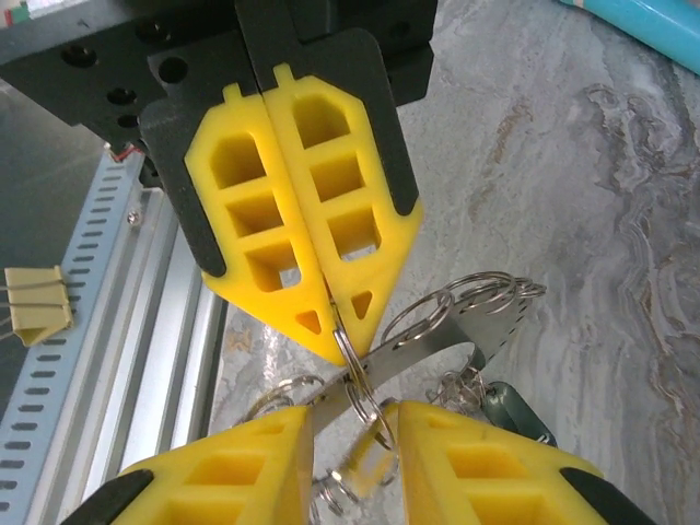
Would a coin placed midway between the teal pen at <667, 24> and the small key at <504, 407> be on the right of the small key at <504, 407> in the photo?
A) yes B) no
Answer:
A
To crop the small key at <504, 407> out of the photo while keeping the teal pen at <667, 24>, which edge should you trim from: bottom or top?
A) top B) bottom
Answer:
B
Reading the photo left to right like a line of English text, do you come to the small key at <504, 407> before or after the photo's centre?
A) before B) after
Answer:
B
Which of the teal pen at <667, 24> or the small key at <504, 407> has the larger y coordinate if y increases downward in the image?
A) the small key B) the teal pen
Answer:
A
